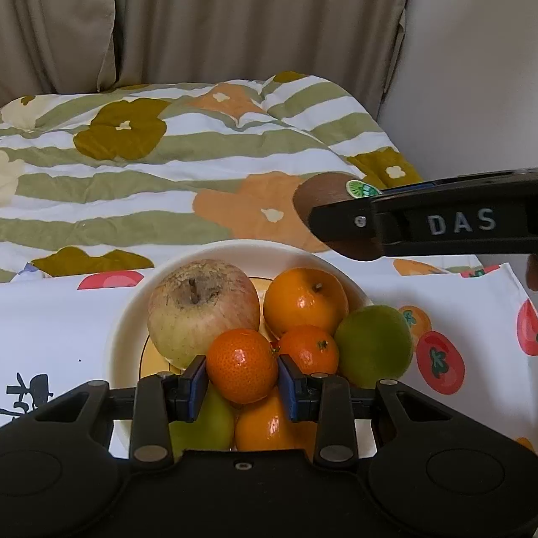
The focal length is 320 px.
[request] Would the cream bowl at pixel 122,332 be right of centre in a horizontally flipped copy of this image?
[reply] Yes
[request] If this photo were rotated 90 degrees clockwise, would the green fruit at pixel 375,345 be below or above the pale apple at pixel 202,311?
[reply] Below
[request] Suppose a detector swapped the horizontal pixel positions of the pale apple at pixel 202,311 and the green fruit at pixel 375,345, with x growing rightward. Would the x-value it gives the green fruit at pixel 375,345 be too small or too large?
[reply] Too small
